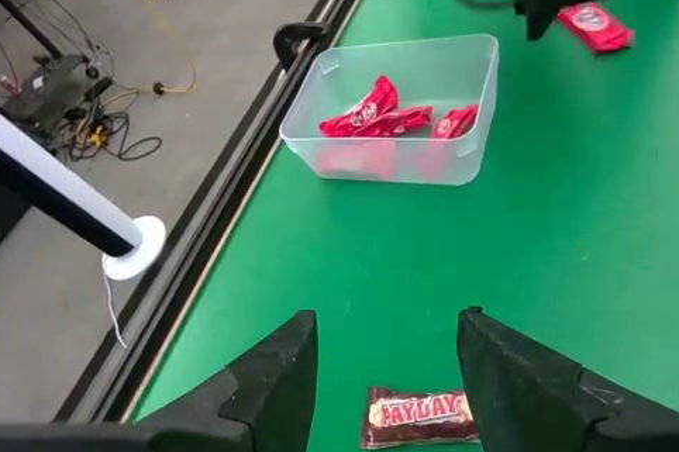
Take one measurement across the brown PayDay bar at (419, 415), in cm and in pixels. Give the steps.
Physical size ≈ 3.2 cm
Edges: (419, 393), (419, 444)
Size in the image = 444 - 393 = 51 px
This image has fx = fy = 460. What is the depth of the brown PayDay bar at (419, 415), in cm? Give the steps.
Depth = focal length × physical size / size in the image = 460 × 3.2 / 51 = 28.9 cm
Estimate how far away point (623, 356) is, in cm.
28.4
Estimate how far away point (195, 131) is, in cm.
213.2
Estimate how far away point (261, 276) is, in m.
0.420
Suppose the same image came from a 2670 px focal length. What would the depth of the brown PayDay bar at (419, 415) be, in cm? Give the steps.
Depth = focal length × physical size / size in the image = 2670 × 3.2 / 51 = 167.5 cm
